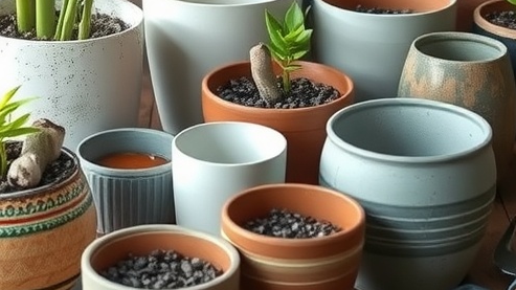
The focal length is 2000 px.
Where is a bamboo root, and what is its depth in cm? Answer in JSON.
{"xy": [37, 154], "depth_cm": 156.5}
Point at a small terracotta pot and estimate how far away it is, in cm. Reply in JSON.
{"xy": [295, 271], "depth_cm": 148.0}
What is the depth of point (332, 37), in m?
1.857
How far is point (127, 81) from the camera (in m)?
1.766
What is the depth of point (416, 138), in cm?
167.7
